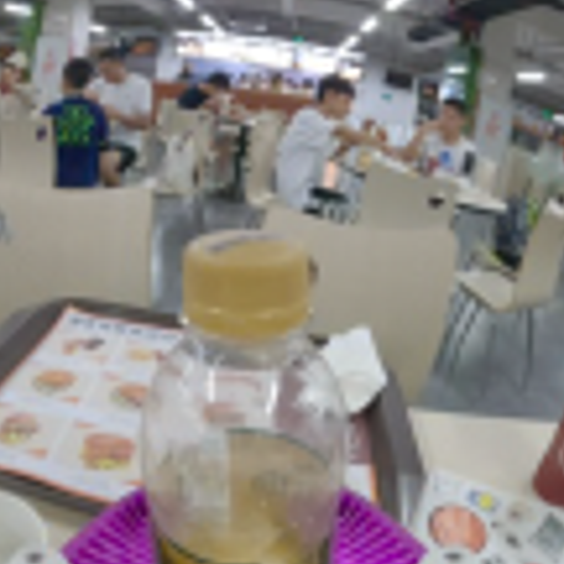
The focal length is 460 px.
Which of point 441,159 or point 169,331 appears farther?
point 441,159

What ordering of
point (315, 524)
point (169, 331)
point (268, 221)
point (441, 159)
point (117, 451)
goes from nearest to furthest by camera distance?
point (315, 524) < point (117, 451) < point (169, 331) < point (268, 221) < point (441, 159)

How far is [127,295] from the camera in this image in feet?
2.264

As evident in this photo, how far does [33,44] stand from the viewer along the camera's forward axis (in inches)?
222.98

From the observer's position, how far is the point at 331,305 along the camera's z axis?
2.313 feet

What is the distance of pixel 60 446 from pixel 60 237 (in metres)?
0.432

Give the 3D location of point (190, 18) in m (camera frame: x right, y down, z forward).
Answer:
(-1.485, -4.606, 6.843)

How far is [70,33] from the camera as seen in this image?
5716mm

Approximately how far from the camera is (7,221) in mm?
649

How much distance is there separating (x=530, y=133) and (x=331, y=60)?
3.656 m

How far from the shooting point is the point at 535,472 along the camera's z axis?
385 millimetres

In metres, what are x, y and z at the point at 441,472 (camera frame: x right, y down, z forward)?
(0.154, 0.177, 0.386)

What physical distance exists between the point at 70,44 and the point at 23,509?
7.434m

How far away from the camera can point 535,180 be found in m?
5.928

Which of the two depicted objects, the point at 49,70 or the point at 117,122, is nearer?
the point at 117,122

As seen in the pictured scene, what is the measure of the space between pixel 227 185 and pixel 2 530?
408.1cm

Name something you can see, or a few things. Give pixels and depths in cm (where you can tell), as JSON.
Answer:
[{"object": "clear plastic bottle", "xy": [242, 462]}, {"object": "thick pillar", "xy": [44, 54], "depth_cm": 572.3}]

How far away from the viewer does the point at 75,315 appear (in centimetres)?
51.7
